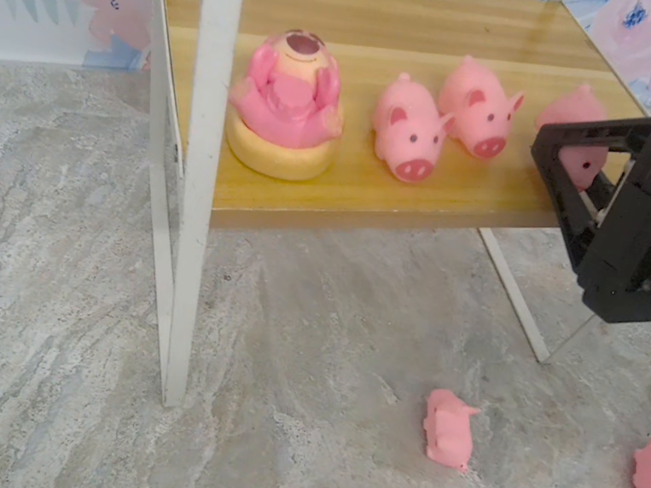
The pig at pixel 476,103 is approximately 4.0 cm in width.
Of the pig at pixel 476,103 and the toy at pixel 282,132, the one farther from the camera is the pig.
